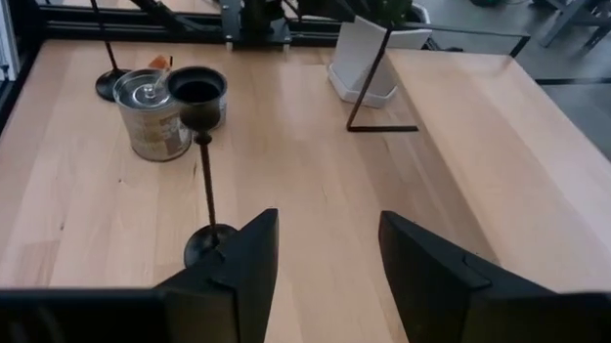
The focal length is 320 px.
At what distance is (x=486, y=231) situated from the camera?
0.250 meters

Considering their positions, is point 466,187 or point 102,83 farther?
point 102,83

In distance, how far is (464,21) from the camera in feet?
9.117

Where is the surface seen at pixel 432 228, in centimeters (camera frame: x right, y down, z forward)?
(16.9, 7.5, 42.2)

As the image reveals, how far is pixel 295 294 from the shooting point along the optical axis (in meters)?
0.339

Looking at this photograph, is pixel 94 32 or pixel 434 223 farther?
pixel 94 32

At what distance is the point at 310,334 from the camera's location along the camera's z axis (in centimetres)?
31.8

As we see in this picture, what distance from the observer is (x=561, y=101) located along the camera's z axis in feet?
7.449

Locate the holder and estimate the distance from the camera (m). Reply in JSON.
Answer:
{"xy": [197, 115], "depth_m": 0.175}

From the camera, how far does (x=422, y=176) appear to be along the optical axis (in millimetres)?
474

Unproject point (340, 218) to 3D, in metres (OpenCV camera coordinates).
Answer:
(0.045, 0.060, 0.405)

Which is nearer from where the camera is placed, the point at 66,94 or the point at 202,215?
the point at 202,215

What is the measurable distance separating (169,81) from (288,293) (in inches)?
9.94

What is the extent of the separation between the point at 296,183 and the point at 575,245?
28.9 centimetres

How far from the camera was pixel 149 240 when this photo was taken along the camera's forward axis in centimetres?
34.5

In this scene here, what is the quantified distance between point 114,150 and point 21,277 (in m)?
0.168

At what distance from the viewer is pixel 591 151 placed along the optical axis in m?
0.335

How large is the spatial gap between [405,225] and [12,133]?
0.508 m
